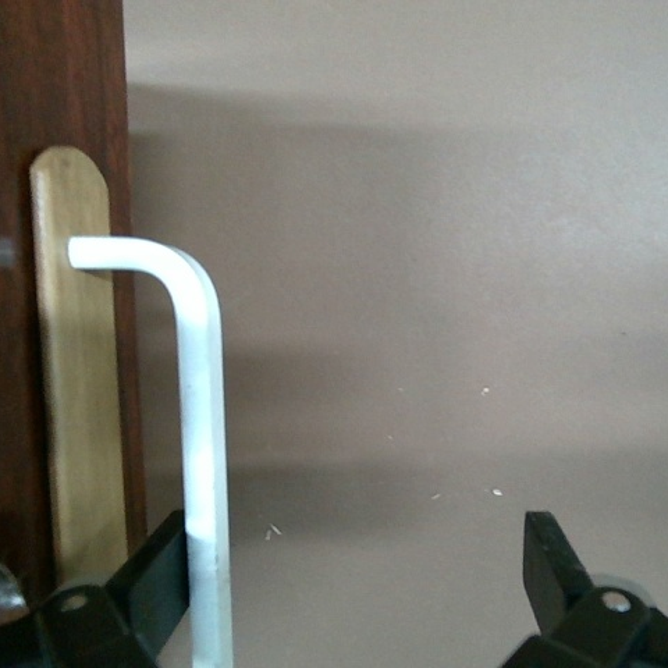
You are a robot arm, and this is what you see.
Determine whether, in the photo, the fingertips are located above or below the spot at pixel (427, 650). above
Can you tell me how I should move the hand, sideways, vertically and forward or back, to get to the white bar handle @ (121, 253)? 5.5 cm to the left, 8.6 cm up and 3.0 cm back
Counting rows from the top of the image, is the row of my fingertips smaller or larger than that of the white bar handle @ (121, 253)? larger
